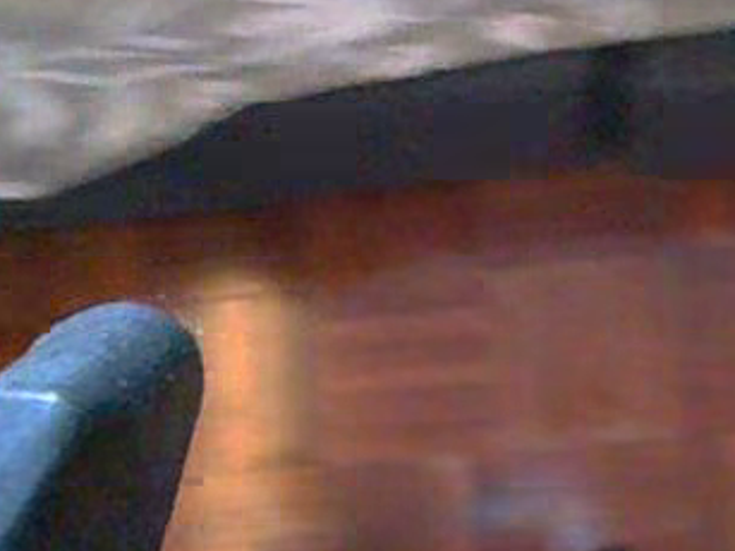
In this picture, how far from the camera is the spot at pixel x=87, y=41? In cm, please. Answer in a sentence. Looking through the camera, the spot at pixel x=87, y=41 is about 42.7 centimeters away.
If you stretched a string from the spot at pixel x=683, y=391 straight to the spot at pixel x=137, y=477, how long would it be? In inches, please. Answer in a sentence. As the crow flies, the spot at pixel x=683, y=391 to the spot at pixel x=137, y=477 is 24.6 inches.
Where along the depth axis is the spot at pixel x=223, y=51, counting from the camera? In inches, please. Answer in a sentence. The distance from the camera to the spot at pixel x=223, y=51 is 17.5 inches.
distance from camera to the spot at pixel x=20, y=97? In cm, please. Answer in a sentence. The estimated depth of the spot at pixel x=20, y=97 from the camera is 46.2 centimeters.
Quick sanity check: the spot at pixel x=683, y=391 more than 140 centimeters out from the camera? No
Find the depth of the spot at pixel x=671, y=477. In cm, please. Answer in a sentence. The camera sees the spot at pixel x=671, y=477 at a depth of 65.0 centimeters.
